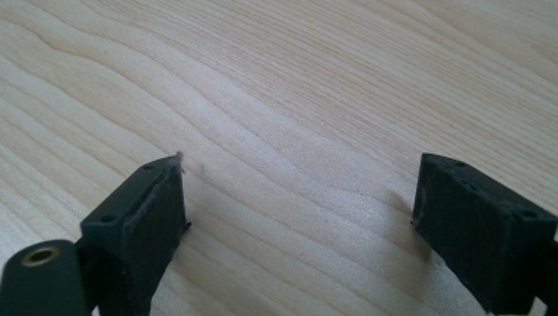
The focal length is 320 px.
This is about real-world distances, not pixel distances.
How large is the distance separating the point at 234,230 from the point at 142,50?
0.096m

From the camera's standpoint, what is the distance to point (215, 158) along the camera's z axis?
0.121m

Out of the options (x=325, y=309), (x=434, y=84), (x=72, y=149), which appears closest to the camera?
(x=325, y=309)

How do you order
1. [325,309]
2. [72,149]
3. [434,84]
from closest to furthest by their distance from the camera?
1. [325,309]
2. [72,149]
3. [434,84]

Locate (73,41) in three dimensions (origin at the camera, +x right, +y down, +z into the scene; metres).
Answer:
(-0.097, -0.055, 0.146)

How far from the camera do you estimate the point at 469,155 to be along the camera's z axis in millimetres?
126

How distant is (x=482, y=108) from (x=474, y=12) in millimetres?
63

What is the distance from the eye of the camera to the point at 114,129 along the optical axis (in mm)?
126

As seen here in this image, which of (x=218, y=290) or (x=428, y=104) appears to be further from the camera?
(x=428, y=104)

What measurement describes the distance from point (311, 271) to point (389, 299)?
0.083 feet

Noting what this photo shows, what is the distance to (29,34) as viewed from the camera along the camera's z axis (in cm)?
14.8

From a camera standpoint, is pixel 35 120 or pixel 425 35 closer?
pixel 35 120

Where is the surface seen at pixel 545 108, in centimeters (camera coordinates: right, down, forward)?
(11.4, -2.1, 13.7)

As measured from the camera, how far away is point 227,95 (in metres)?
0.135

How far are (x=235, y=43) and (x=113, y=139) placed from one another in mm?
70

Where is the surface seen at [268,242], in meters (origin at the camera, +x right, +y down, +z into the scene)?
(-0.004, 0.029, 0.109)

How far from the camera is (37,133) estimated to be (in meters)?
0.124

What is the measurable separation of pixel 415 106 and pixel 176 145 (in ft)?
0.331

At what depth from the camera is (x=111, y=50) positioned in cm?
14.4

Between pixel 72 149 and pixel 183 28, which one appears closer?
pixel 72 149

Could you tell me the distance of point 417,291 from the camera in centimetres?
10.3

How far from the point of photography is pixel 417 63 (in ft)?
0.482
